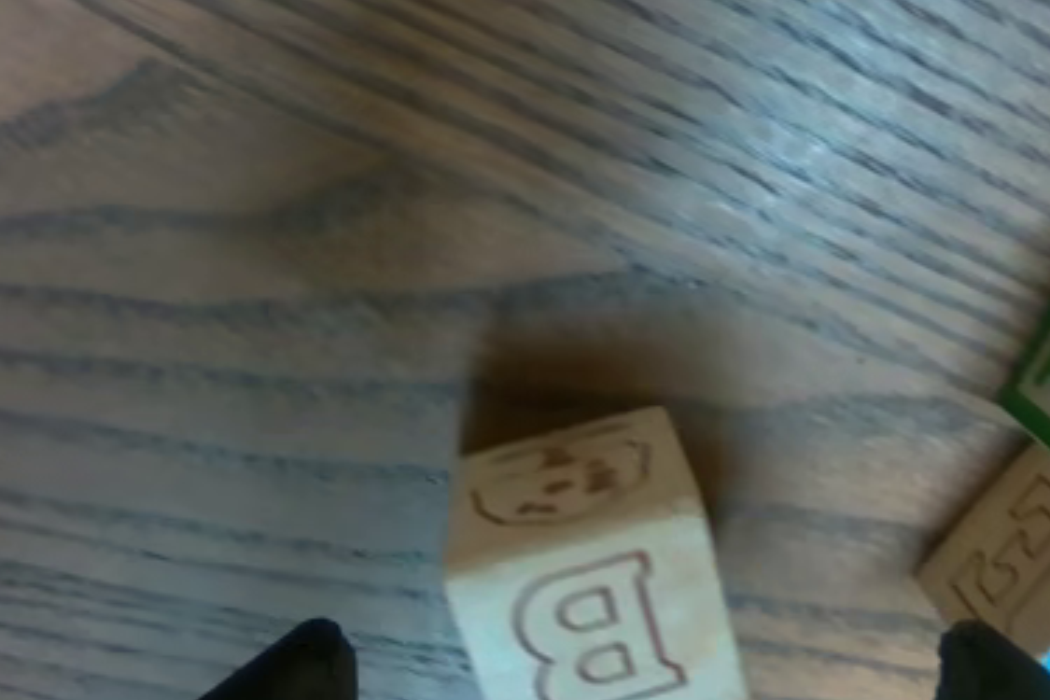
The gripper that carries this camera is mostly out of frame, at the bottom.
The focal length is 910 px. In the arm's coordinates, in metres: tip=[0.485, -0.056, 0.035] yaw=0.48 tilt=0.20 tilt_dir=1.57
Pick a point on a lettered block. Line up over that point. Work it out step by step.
Lettered block: pixel (586, 600)
Going straight down, the gripper lands at: (615, 626)
Gap right in the image ~ -0.004 m
Gap up in the image ~ 0.003 m
Image right, in the arm's axes = (cos(yaw), sin(yaw)) = (cos(0.48), sin(0.48)) = (0.887, 0.462)
Image up, in the arm's axes = (-sin(yaw), cos(yaw)) = (-0.462, 0.887)
Move = gap right * image right + gap up * image up = -0.004 * (0.887, 0.462) + 0.003 * (-0.462, 0.887) = (-0.005, 0.001) m
New position = tip + move = (0.485, -0.056) + (-0.005, 0.001) = (0.480, -0.055) m
Length of the move = sqrt((-0.005)**2 + 0.001**2) = 0.005 m
Lined up already (within 0.02 m)? 0.005 < 0.02, so yes
